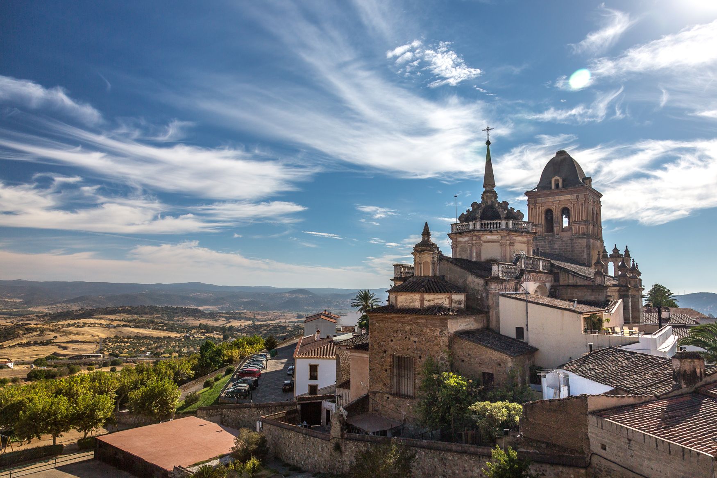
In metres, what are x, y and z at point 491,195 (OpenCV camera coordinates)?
(10.29, -3.37, 34.56)

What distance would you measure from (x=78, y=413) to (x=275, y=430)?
1580 cm

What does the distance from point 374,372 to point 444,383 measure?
17.1 feet

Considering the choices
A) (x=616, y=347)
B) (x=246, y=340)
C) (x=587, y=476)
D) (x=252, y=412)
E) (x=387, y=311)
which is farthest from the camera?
(x=246, y=340)

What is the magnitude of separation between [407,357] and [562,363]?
7.83 m

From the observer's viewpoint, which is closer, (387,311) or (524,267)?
(387,311)

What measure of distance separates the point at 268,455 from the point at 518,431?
14005 mm

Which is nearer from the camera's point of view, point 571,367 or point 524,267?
point 571,367

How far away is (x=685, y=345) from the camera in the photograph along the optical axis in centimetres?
2791

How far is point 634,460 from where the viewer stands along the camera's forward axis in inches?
470

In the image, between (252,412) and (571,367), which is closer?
(571,367)

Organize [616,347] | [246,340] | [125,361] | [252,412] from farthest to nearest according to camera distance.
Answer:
[125,361] > [246,340] > [252,412] > [616,347]

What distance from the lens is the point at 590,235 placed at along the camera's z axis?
46.0m

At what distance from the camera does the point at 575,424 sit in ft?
47.2

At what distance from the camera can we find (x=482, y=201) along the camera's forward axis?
34.3 meters

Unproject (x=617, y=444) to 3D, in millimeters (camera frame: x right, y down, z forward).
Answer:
(7342, 5837, 12633)

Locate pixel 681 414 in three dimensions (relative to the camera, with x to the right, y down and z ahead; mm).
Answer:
(9213, 4995, 12680)

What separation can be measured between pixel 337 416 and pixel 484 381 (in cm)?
756

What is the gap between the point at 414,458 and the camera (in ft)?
59.9

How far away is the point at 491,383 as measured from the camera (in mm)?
22188

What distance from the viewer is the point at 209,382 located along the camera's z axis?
148 feet

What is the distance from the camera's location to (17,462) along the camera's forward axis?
94.5ft

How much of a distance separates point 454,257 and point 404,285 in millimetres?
7814
